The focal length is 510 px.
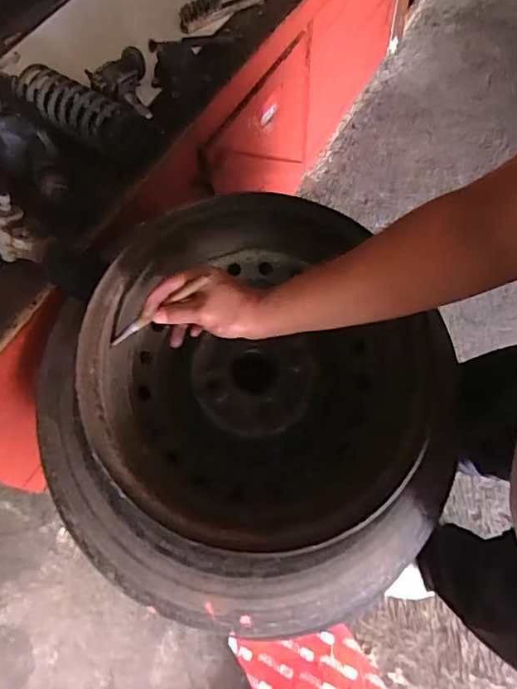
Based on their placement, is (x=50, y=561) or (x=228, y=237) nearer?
(x=228, y=237)

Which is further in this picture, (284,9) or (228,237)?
(284,9)

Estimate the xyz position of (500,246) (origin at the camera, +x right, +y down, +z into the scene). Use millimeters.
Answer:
(186, -80, 388)

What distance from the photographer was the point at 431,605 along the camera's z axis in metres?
1.204

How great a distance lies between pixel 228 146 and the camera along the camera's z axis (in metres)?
1.003

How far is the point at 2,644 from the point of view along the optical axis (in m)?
1.290

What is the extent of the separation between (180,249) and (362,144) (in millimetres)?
1186

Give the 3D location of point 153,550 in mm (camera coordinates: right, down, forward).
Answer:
(-122, 223, 650)

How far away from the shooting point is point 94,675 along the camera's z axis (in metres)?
1.273

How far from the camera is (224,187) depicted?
42.29 inches

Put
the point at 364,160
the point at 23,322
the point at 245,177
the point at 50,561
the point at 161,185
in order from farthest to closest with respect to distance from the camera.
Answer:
the point at 364,160 > the point at 50,561 > the point at 245,177 > the point at 161,185 > the point at 23,322

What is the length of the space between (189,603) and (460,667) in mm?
787

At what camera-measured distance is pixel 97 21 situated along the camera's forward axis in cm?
95.7

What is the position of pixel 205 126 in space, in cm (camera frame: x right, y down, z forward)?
(-9.9, -41.7, 88.8)

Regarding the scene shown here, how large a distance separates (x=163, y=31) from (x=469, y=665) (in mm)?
1462

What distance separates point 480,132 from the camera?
1.606 m

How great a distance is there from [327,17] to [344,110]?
501mm

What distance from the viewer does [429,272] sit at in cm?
41.9

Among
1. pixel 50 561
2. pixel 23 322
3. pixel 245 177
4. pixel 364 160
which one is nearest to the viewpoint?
pixel 23 322

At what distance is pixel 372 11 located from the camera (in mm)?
1377

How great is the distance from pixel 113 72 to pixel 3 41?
40.0cm

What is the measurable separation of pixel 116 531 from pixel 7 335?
30.5cm

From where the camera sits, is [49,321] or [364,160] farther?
[364,160]
